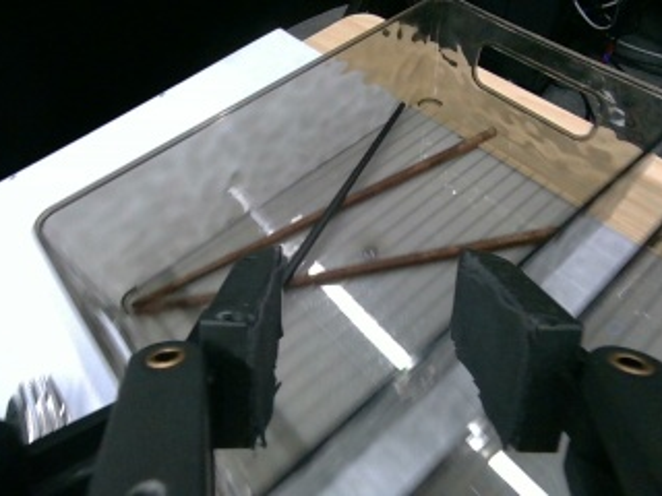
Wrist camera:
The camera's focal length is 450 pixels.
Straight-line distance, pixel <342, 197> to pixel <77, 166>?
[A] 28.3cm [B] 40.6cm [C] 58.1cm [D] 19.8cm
[D]
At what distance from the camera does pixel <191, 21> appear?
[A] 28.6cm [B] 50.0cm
[B]
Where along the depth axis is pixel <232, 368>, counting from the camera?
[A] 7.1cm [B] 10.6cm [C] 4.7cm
[A]
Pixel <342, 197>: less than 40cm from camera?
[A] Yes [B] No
[A]
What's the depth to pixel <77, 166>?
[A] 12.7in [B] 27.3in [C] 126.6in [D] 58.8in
[A]
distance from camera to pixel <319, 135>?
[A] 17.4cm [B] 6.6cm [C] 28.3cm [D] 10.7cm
[C]
